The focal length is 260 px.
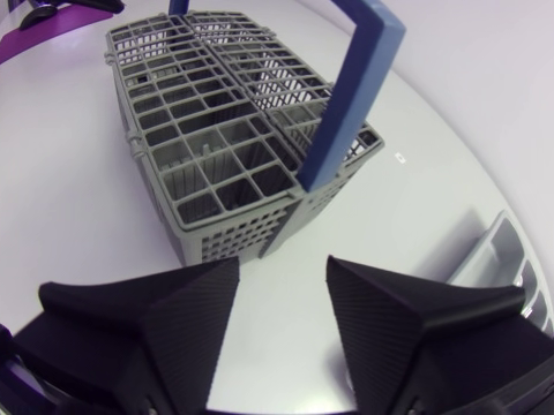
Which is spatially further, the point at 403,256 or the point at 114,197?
the point at 403,256

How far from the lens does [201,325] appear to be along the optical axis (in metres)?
0.085

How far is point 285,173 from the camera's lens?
14.3cm

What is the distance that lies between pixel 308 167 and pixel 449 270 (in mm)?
278

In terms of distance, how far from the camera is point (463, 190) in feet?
1.237

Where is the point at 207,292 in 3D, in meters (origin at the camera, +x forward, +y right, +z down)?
(0.090, -0.026, 0.031)

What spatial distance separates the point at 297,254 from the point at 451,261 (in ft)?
0.733

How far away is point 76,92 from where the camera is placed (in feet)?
0.862

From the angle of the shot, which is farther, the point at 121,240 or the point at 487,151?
the point at 487,151

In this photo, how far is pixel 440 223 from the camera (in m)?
0.320

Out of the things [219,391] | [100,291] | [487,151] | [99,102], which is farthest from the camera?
[487,151]

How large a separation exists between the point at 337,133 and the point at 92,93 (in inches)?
13.53

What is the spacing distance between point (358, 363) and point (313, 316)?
5.42 inches

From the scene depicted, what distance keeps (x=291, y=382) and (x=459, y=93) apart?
0.612 metres

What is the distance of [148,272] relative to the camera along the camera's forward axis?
19.9 centimetres

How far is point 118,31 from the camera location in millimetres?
168

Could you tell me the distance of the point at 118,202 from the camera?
0.219m

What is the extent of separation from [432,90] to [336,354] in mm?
583

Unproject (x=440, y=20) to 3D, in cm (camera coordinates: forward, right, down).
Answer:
(37.8, 35.5, -40.6)

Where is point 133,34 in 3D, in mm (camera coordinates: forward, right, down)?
(169, -130, -151)

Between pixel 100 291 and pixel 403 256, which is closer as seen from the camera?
pixel 100 291

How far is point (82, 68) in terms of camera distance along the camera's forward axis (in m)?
0.286

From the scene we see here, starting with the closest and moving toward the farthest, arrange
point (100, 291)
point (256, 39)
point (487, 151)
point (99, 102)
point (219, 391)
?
point (100, 291) → point (219, 391) → point (256, 39) → point (99, 102) → point (487, 151)
